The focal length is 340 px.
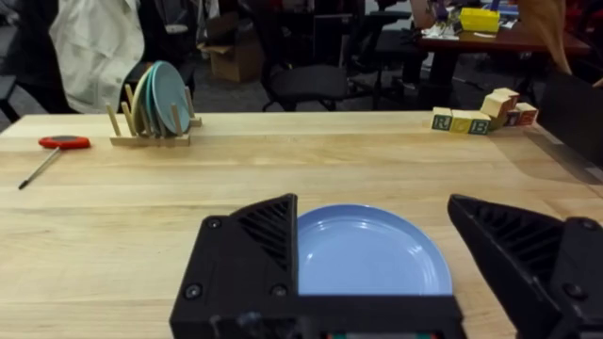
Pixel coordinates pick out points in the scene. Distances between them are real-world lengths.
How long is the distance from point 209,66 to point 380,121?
3.16 m

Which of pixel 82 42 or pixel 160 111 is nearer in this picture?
pixel 160 111

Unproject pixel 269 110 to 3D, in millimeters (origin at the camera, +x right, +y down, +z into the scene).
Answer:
(-213, -461, 2533)

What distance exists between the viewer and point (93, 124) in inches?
24.61

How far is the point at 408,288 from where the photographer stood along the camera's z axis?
342 millimetres

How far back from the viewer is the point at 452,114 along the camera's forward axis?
0.60 metres

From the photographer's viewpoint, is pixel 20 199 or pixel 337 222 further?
pixel 20 199

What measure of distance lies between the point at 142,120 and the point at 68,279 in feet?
0.88

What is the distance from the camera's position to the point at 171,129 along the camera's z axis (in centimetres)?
53.8

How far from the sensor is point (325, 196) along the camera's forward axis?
1.514ft

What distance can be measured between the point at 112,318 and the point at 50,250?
0.13 m

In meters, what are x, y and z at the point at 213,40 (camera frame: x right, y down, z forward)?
(-0.740, -1.145, 2.975)

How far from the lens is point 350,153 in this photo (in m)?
0.55

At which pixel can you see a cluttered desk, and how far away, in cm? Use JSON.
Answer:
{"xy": [471, 38], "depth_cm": 154.2}

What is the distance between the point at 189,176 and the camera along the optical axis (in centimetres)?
49.6

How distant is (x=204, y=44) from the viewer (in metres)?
3.00

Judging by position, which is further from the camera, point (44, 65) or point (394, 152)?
point (44, 65)

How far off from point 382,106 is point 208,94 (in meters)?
1.43
